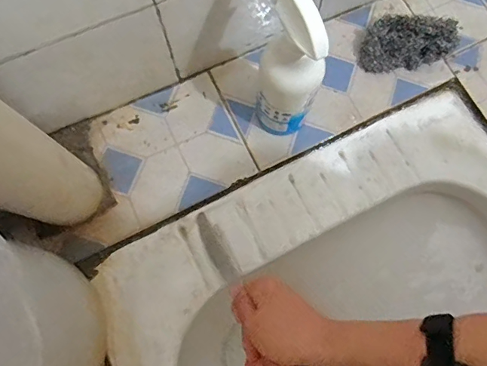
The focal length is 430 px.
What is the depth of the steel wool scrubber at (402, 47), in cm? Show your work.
Endpoints: (356, 46), (460, 37)
True size ≈ 13.8 cm
Apparent size = √((460 - 356)² + (46 - 37)²) = 104 px
Depth = focal length × true size / apparent size = 430 × 13.8 / 104 = 57.1 cm
